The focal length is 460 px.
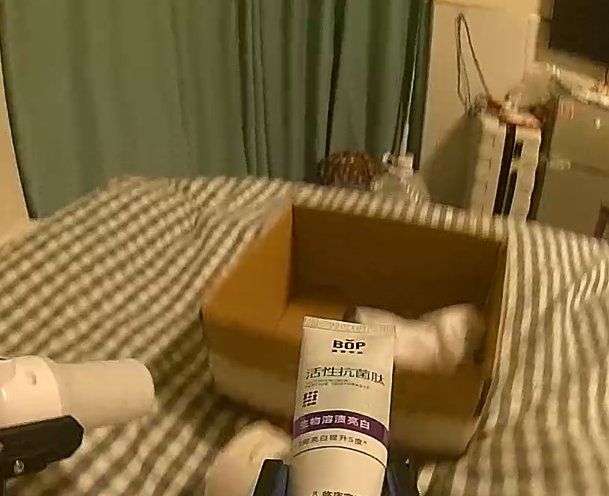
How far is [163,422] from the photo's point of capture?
1.142ft

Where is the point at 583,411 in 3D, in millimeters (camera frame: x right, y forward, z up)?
(220, 300, -118)

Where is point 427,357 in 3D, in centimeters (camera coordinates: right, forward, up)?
(9.5, 34.0, -8.2)

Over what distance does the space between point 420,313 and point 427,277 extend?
5.0 cm

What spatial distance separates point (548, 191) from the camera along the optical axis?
1.85 metres

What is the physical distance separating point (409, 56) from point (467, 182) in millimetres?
745

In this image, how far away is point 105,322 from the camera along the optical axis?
1.368ft

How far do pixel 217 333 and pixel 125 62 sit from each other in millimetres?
1271

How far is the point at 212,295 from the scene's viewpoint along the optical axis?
356 mm

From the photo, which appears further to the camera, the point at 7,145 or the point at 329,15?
the point at 329,15

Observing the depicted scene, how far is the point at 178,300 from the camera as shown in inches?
19.18

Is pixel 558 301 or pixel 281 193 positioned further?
pixel 281 193

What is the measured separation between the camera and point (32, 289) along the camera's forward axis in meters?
0.40

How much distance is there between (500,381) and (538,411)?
0.226ft

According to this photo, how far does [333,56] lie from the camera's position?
2306mm

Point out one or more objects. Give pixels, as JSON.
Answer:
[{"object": "open cardboard box", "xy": [254, 317]}]

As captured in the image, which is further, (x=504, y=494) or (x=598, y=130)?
(x=598, y=130)

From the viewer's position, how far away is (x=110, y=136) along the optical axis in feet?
4.24
